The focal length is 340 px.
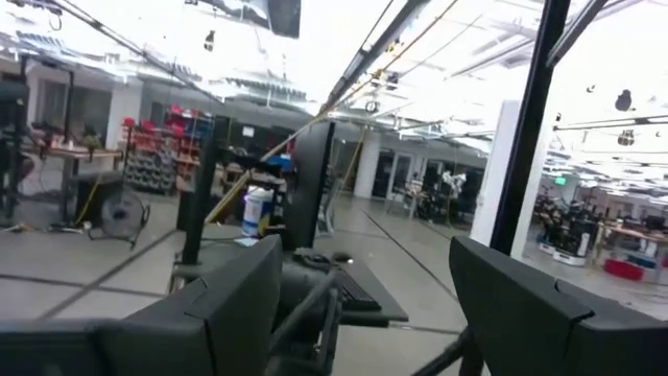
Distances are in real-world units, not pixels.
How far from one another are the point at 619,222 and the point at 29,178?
723.3cm

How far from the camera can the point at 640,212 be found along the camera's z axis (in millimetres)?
4402

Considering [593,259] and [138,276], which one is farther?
[593,259]

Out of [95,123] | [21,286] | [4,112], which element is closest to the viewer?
[21,286]

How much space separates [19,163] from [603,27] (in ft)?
18.958

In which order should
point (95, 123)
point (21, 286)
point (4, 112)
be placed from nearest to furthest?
point (21, 286)
point (4, 112)
point (95, 123)

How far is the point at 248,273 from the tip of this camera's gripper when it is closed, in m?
0.044

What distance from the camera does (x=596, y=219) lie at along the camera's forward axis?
14.912 feet

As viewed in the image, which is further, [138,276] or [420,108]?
[420,108]

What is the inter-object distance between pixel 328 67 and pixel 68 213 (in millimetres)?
3476

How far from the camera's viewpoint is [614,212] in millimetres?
4490

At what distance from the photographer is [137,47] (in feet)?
13.785

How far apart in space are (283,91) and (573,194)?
167.64 inches

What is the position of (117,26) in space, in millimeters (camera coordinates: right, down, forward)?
(-2606, -1953, 3970)

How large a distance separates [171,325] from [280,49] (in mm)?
4751

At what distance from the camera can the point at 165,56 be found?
170.13 inches

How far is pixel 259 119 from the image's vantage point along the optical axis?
4678 mm

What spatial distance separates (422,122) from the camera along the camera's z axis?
16.054 ft

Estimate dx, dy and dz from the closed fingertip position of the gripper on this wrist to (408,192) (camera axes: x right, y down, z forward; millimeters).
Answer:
(1041, 4, 4848)

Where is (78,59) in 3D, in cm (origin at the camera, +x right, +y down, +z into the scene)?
(-322.0, -164.8, 417.0)

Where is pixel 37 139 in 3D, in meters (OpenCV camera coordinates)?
(-3.195, -0.551, 3.562)

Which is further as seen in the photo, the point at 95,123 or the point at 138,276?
the point at 95,123

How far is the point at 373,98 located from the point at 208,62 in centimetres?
225.9

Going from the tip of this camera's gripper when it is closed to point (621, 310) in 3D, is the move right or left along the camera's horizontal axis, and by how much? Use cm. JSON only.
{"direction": "right", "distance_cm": 4.2}

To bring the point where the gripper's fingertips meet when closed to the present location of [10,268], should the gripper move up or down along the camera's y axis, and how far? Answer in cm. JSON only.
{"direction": "down", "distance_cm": 61.3}

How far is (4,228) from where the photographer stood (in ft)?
11.039

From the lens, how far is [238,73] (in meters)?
4.533
